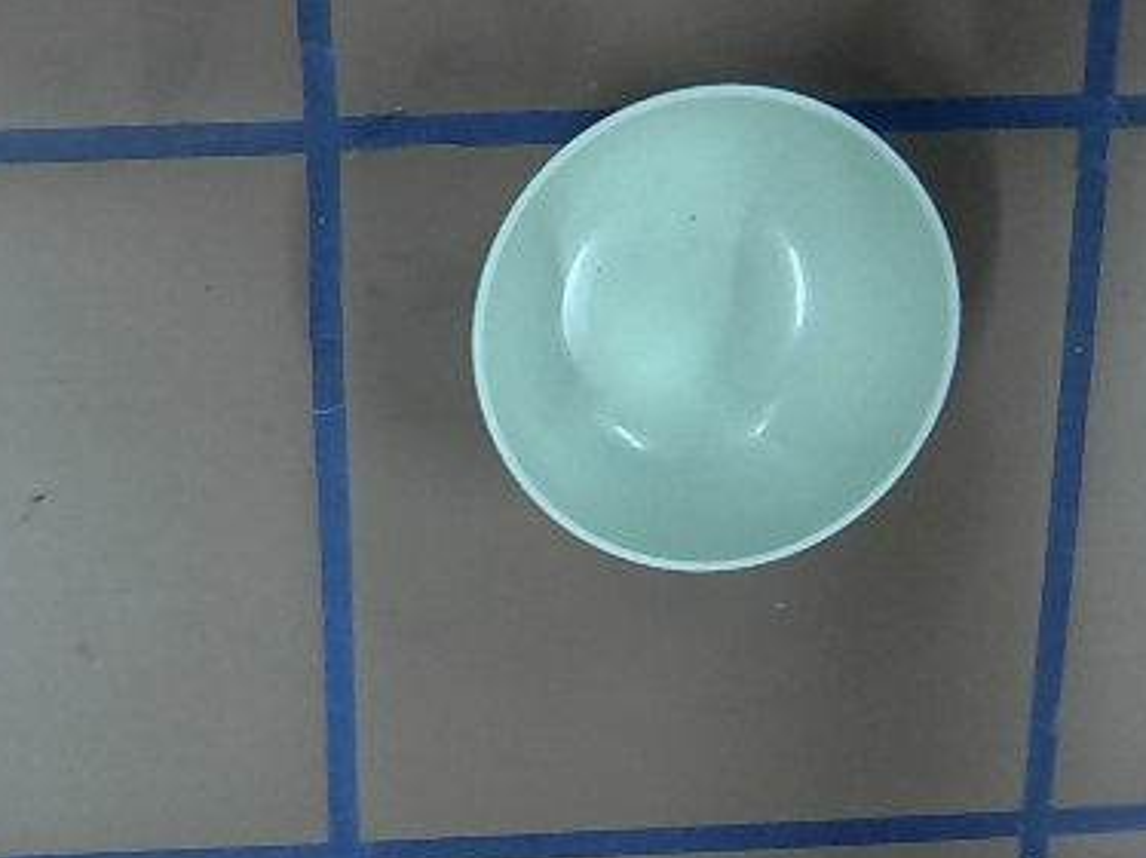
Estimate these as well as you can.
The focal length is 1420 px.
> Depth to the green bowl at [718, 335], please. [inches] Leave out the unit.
17.2
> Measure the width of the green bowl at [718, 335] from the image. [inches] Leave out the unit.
5.2
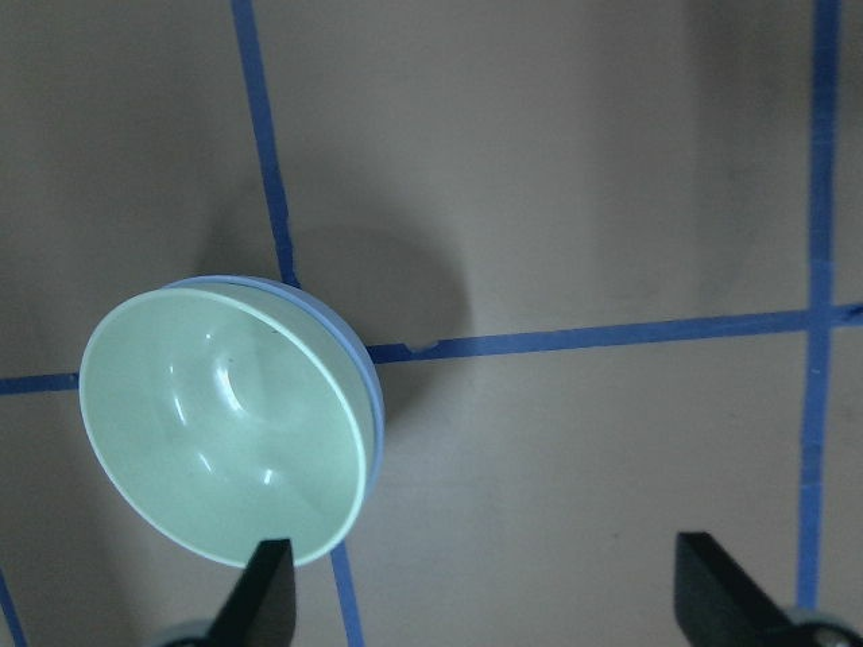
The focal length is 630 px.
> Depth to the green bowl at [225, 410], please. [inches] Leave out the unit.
12.4
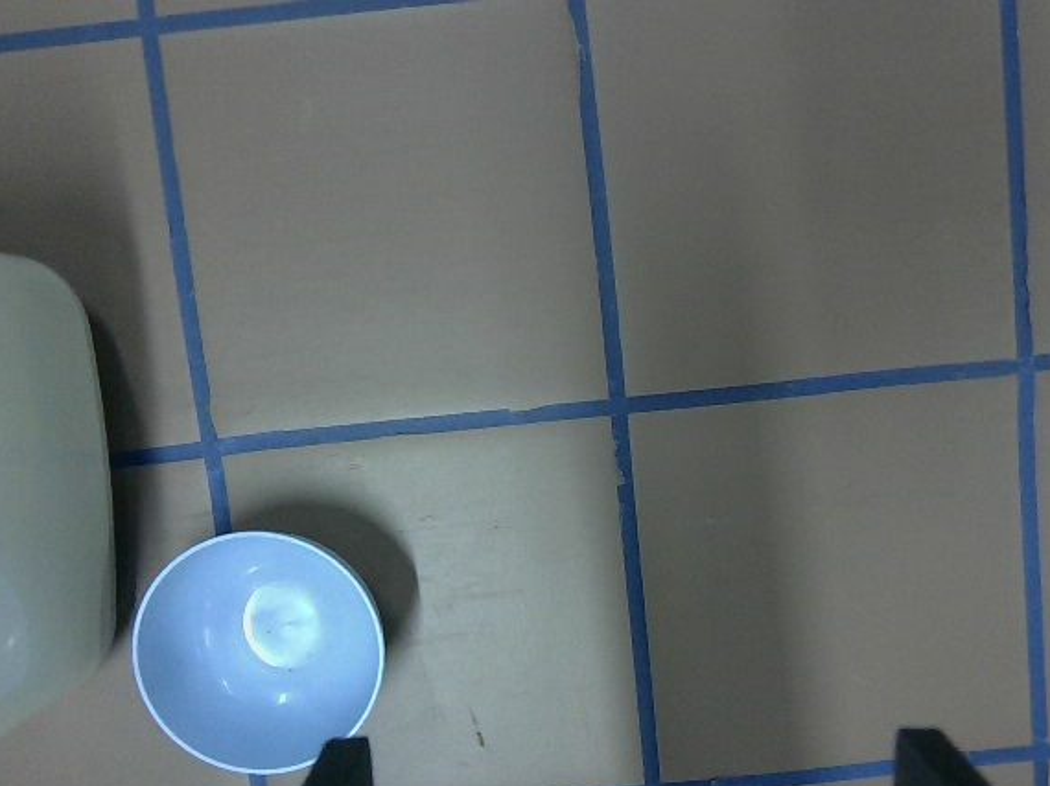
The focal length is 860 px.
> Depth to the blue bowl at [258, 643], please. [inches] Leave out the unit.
20.4
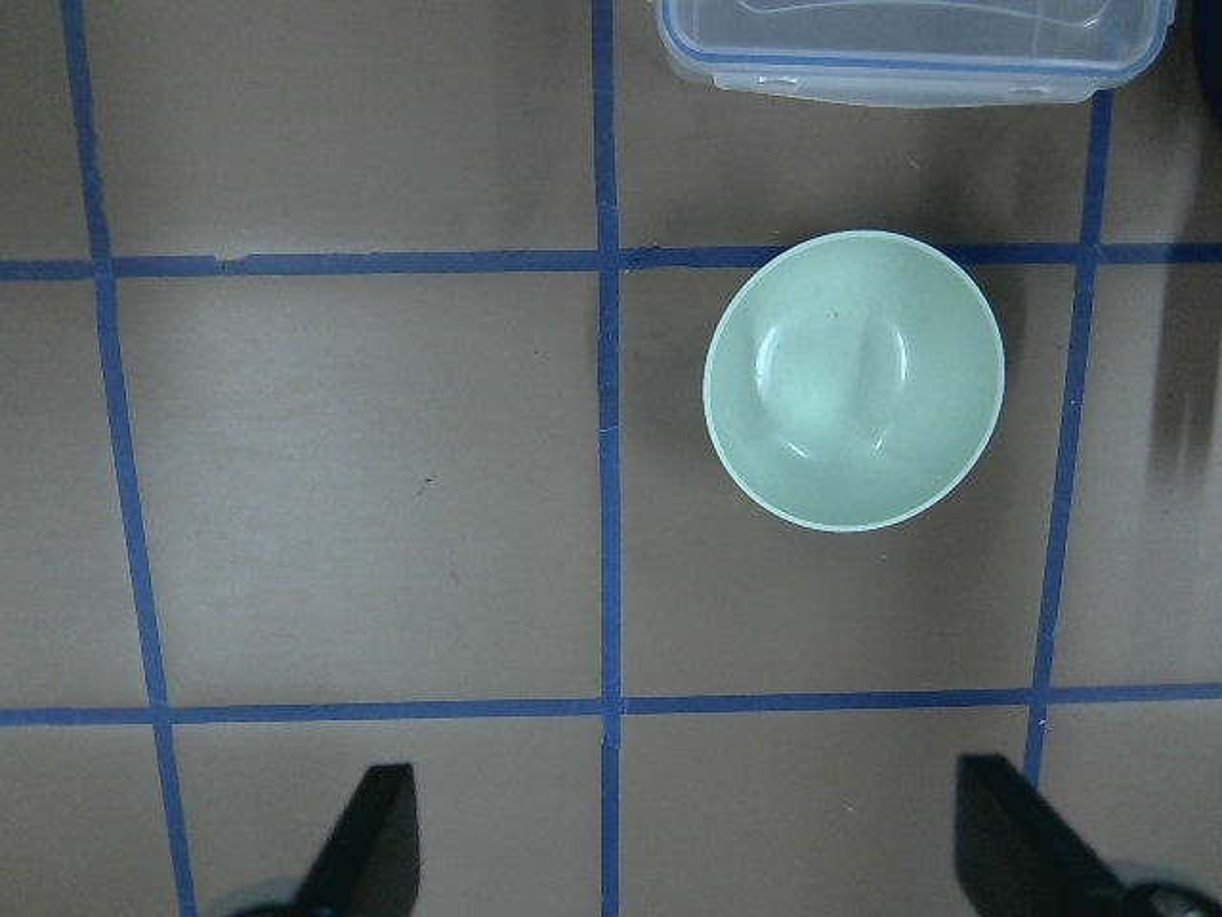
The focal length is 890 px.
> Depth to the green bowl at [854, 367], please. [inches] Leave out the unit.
17.2
